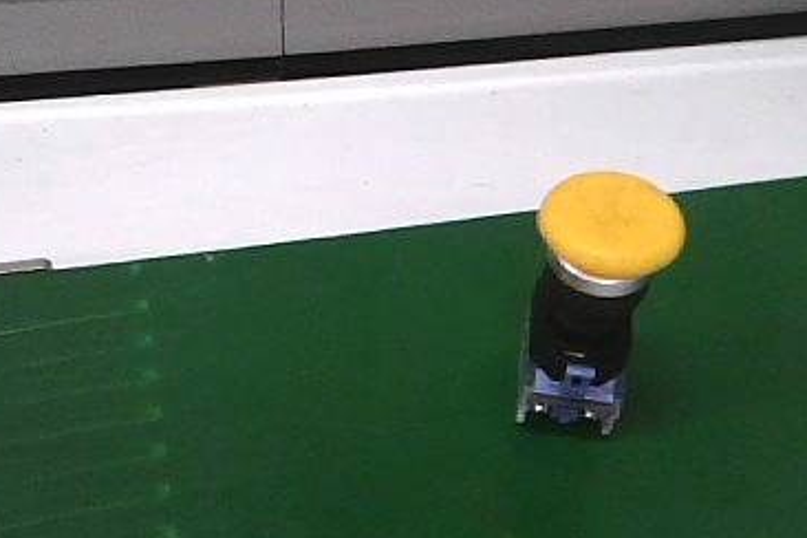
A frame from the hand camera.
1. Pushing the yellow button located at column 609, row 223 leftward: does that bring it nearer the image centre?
yes
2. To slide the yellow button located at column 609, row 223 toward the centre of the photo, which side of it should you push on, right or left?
right
